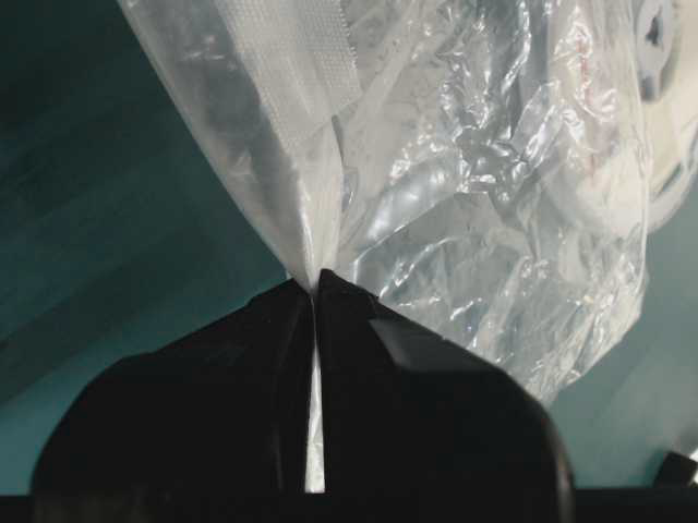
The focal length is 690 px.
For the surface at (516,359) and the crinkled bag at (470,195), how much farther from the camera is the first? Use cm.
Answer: 4 cm
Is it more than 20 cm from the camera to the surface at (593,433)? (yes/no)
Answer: yes
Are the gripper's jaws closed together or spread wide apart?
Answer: The jaws are closed together, with only a thin gap between them.
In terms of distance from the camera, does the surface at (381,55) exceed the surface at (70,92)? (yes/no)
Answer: yes
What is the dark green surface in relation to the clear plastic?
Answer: The dark green surface is underneath the clear plastic.
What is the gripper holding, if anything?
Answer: a clear plastic bag
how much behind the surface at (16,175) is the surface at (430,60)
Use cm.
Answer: 7 cm
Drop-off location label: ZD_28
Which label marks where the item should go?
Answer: ZD_28
